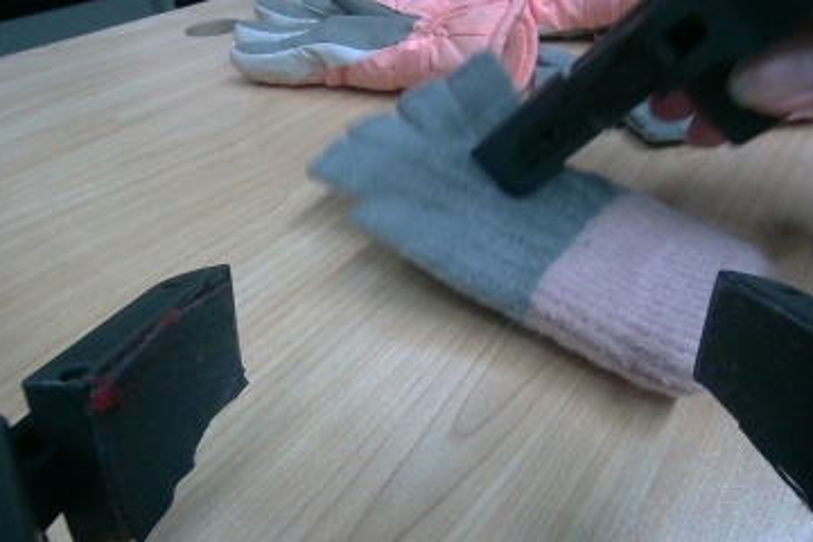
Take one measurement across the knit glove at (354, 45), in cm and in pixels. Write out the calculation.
Physical span ~ 19.2 cm
Edges: (233, 45), (536, 45)
Span in the image = 536 - 233 = 303 px
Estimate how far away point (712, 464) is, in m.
0.127
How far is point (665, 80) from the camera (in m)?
0.123
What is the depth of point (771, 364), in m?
0.073
